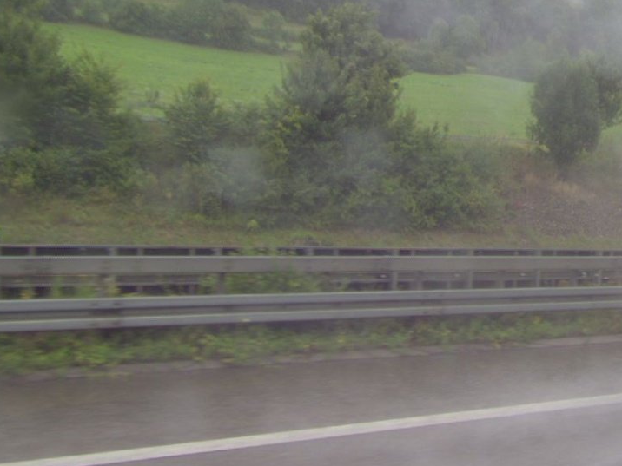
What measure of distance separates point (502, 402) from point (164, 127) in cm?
3131

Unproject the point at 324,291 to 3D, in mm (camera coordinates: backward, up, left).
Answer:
(-10287, -665, -185)

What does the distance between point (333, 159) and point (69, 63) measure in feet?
35.9

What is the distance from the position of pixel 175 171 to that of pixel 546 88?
70.0ft

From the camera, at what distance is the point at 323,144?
3637 cm

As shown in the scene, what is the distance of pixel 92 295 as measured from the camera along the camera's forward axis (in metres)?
9.29

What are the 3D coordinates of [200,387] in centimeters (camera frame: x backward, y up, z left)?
(-968, -164, 119)

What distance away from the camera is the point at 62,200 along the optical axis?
32017 mm

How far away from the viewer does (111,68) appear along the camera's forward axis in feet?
113

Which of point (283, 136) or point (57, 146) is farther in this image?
point (283, 136)

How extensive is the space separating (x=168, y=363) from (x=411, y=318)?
10.4 feet

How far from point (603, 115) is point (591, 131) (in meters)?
5.48

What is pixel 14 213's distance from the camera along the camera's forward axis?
31038mm

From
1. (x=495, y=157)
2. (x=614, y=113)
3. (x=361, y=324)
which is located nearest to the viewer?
(x=361, y=324)

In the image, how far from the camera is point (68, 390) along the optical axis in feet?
30.0

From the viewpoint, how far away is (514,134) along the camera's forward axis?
171ft

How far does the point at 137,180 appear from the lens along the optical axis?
110ft

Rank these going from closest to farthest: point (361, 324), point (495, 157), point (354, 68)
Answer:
point (361, 324) < point (354, 68) < point (495, 157)

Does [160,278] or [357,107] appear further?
[357,107]

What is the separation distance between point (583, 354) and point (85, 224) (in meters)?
27.4

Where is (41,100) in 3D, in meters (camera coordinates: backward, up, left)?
(-33.20, 4.71, 9.82)

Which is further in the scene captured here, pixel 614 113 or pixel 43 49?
pixel 614 113

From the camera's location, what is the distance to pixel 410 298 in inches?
428
